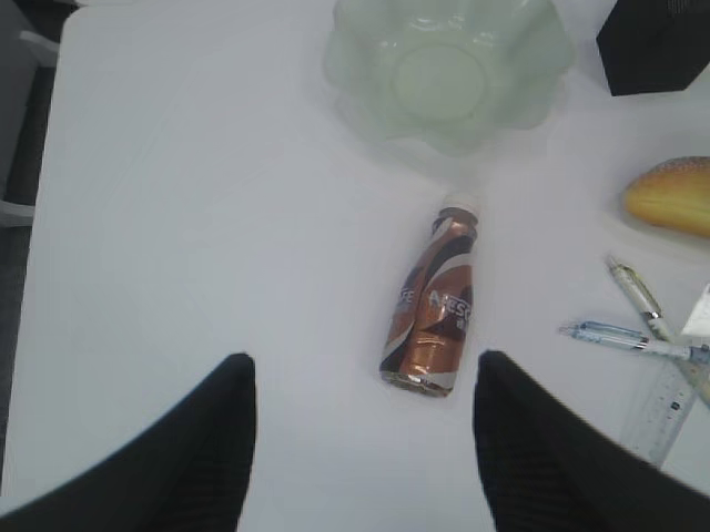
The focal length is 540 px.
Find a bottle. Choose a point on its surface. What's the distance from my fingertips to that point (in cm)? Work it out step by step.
Where the fingertips would meet: at (366, 391), depth ≈ 12.0 cm
Bottle: at (433, 313), depth ≈ 39.9 cm
Forward = object depth - fingertip depth = 39.9 - 12.0 = 27.9 cm
Right of the fingertips ≈ 5.4 cm
Down from the fingertips ≈ 1.6 cm
Straight-line distance = √(forward² + right² + down²) = √(27.9² + 5.4² + 1.6²) = 28.5 cm
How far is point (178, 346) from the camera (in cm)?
45.6
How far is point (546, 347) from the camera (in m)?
0.45
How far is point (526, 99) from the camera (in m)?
0.49
